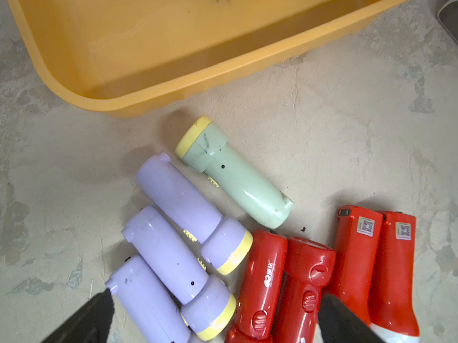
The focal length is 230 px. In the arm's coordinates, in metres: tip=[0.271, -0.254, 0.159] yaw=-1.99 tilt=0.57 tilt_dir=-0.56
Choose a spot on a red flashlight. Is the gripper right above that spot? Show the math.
Red flashlight: pixel (309, 256)
Going straight down, the gripper lands at: (208, 253)
Gap right in the picture ≈ 0.091 m
Gap up in the picture ≈ -0.004 m
Picture right, in the arm's axes = (cos(yaw), sin(yaw)) = (cos(-1.99), sin(-1.99)) = (-0.407, -0.913)
Picture up, in the arm's axes = (-sin(yaw), cos(yaw)) = (0.913, -0.407)
Move = gap right · picture right + gap up · picture up = 0.091 · (-0.407, -0.913) + (-0.004) · (0.913, -0.407) = (-0.041, -0.081) m
New position = tip + move = (0.271, -0.254) + (-0.041, -0.081) = (0.230, -0.335) m
Distance to move = √((-0.041)² + (-0.081)²) = 0.091 m
Lined up (within 0.02 m)? 0.091 ≥ 0.02, so no
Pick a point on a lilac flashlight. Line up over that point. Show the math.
Lilac flashlight: pixel (222, 235)
Going straight down, the gripper lands at: (208, 253)
Gap right in the picture ≈ 0.012 m
Gap up in the picture ≈ 0.015 m
Picture right, in the arm's axes = (cos(yaw), sin(yaw)) = (cos(-1.99), sin(-1.99)) = (-0.407, -0.913)
Picture up, in the arm's axes = (-sin(yaw), cos(yaw)) = (0.913, -0.407)
Move = gap right · picture right + gap up · picture up = 0.012 · (-0.407, -0.913) + 0.015 · (0.913, -0.407) = (0.009, -0.017) m
New position = tip + move = (0.271, -0.254) + (0.009, -0.017) = (0.280, -0.271) m
Distance to move = √(0.009² + (-0.017)²) = 0.019 m
Lined up before the move (within 0.02 m)? 0.019 < 0.02, so yes
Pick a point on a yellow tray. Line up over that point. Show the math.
Yellow tray: pixel (128, 47)
Going straight down, the gripper lands at: (208, 253)
Gap right in the picture ≈ -0.082 m
Gap up in the picture ≈ 0.192 m
Picture right, in the arm's axes = (cos(yaw), sin(yaw)) = (cos(-1.99), sin(-1.99)) = (-0.407, -0.913)
Picture up, in the arm's axes = (-sin(yaw), cos(yaw)) = (0.913, -0.407)
Move = gap right · picture right + gap up · picture up = -0.082 · (-0.407, -0.913) + 0.192 · (0.913, -0.407) = (0.209, -0.003) m
New position = tip + move = (0.271, -0.254) + (0.209, -0.003) = (0.480, -0.257) m
Distance to move = √(0.209² + (-0.003)²) = 0.209 m
Lined up before the move (within 0.02 m)? 0.209 ≥ 0.02, so no
